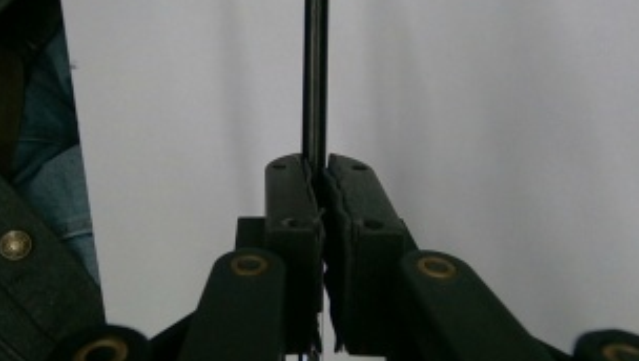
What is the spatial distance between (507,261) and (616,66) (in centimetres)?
8.5

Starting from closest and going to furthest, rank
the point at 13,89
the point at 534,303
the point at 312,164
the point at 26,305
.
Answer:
the point at 312,164
the point at 534,303
the point at 26,305
the point at 13,89

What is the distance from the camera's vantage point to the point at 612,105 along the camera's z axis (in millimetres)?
180

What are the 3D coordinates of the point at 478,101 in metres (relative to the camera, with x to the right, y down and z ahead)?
(0.060, -0.030, 0.180)

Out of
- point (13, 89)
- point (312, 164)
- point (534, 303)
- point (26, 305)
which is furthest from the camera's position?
point (13, 89)

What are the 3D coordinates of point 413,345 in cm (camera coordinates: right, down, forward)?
(1.3, 2.4, 6.9)

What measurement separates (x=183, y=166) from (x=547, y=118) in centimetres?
13.9

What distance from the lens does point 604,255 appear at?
0.172 m

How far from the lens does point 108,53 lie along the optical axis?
0.183 metres

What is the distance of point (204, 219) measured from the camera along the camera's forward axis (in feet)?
0.569

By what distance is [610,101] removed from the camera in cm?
18.0

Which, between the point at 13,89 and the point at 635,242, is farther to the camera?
the point at 13,89

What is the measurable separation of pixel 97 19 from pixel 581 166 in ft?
0.659

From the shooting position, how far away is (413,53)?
183 millimetres

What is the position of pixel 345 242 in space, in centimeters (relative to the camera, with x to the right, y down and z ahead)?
(0.4, 1.0, 7.8)

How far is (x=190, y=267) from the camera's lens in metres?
0.171

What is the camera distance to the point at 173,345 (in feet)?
0.202

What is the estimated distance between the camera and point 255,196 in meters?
0.175

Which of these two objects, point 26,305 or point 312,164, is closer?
point 312,164

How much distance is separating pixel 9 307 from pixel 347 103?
0.215 metres

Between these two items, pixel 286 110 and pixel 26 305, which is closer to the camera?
pixel 286 110

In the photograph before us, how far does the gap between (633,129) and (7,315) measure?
1.004ft
